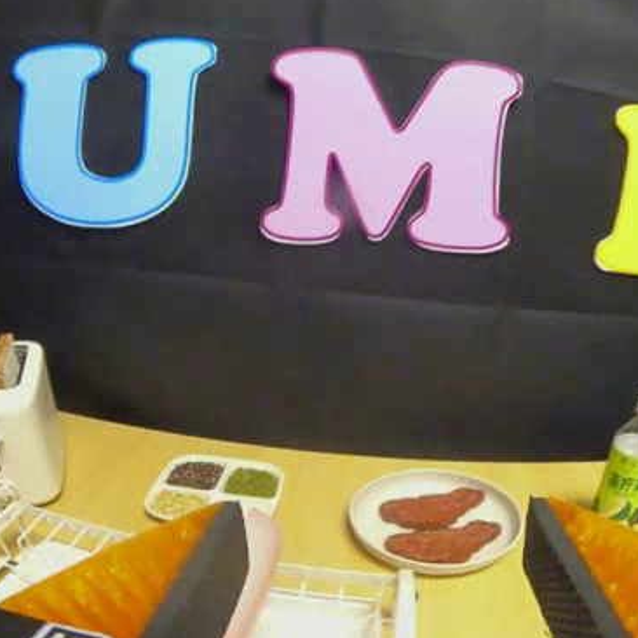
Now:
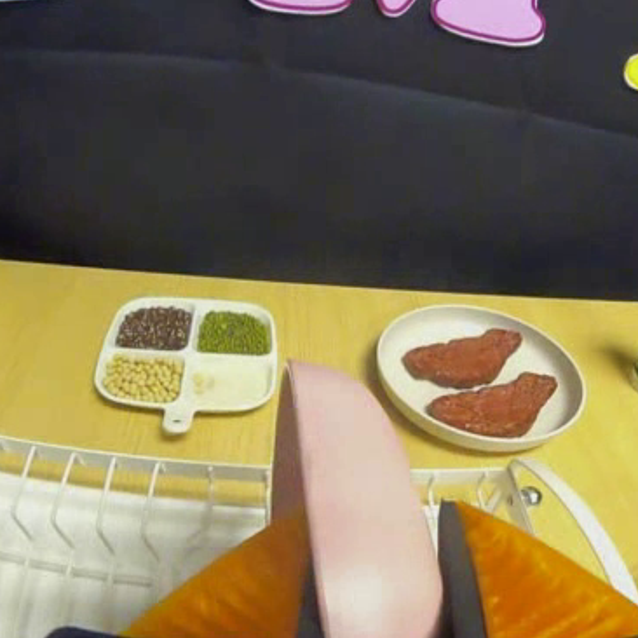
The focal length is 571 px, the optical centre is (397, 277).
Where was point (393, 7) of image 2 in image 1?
[375, 233]
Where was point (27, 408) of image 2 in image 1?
[91, 517]
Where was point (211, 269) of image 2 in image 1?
[249, 439]
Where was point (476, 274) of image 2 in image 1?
[471, 447]
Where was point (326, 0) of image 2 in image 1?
[322, 232]
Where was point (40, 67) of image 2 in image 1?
[119, 278]
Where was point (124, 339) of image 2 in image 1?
[171, 479]
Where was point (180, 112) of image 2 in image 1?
[222, 318]
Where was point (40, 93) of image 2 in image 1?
[120, 297]
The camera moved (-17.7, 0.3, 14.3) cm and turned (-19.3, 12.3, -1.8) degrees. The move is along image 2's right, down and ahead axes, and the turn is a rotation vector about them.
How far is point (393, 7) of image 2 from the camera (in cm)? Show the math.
In image 1: (375, 233)
Lens distortion: too large to triangulate
Estimated depth ≈ 54.4 cm
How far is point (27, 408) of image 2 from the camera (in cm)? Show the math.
In image 1: (91, 517)
Lens distortion: too large to triangulate
Estimated depth ≈ 37.8 cm
